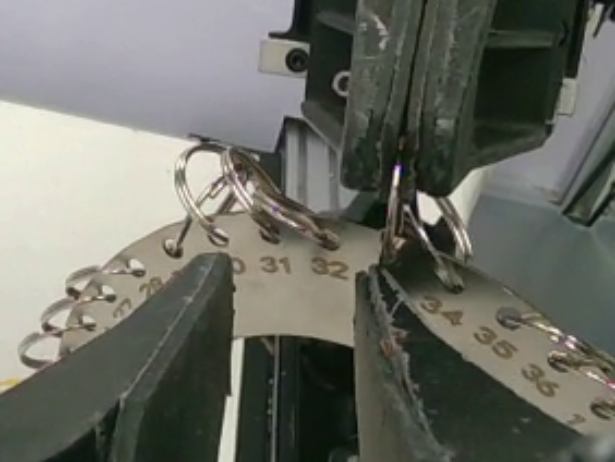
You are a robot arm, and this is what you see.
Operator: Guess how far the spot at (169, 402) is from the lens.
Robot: 0.09 m
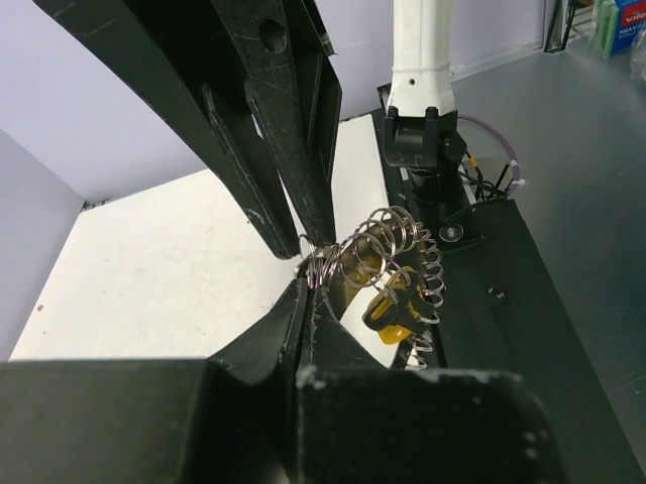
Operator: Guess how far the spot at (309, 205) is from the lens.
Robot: 0.16 m
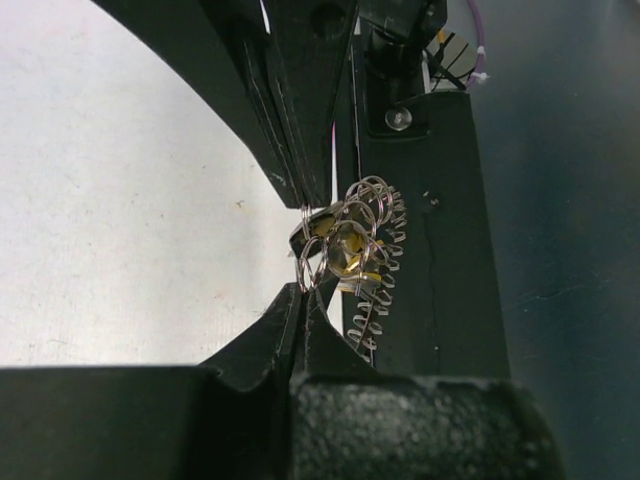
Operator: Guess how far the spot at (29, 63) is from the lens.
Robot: 0.50 m
